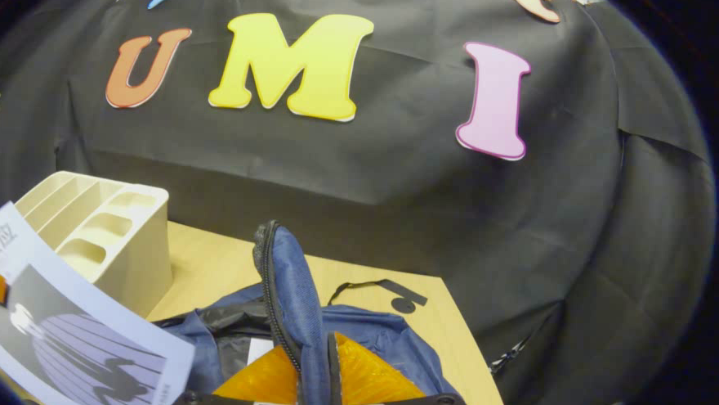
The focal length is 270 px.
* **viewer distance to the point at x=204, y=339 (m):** 0.263
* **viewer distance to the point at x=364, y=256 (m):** 0.635
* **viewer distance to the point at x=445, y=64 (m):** 0.478
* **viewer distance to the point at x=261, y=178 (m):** 0.551
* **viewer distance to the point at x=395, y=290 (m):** 0.573
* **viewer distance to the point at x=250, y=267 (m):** 0.506
